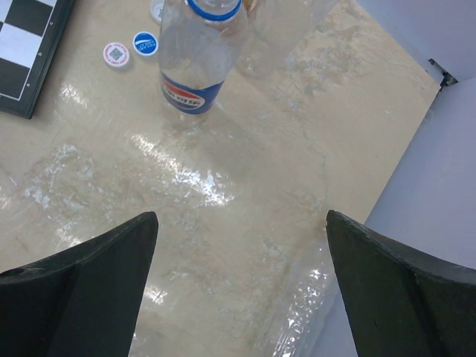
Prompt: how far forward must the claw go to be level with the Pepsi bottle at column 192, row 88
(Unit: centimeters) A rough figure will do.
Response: approximately 12 cm

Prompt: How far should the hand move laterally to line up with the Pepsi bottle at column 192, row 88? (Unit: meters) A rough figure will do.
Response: 0.04 m to the left

